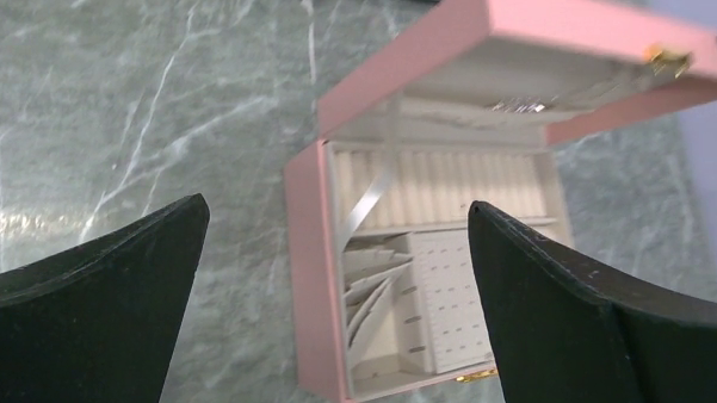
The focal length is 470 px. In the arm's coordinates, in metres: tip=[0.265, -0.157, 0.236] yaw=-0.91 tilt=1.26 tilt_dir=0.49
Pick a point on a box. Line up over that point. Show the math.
Box: pixel (520, 66)
Spot straight below the gripper: (197, 267)
Gap right in the picture ~ 0.100 m
Gap up in the picture ~ 0.083 m
Picture right, in the arm's axes = (cos(yaw), sin(yaw)) = (cos(-0.91), sin(-0.91)) = (0.614, -0.790)
Picture up, in the arm's axes = (-sin(yaw), cos(yaw)) = (0.790, 0.614)
Move = gap right * picture right + gap up * picture up = 0.100 * (0.614, -0.790) + 0.083 * (0.790, 0.614) = (0.127, -0.028) m
Goal = tip + move = (0.265, -0.157) + (0.127, -0.028) = (0.392, -0.185) m
Length of the move = sqrt(0.127**2 + (-0.028)**2) = 0.130 m
Lined up before the move (within 0.02 m)? 0.130 >= 0.02, so no
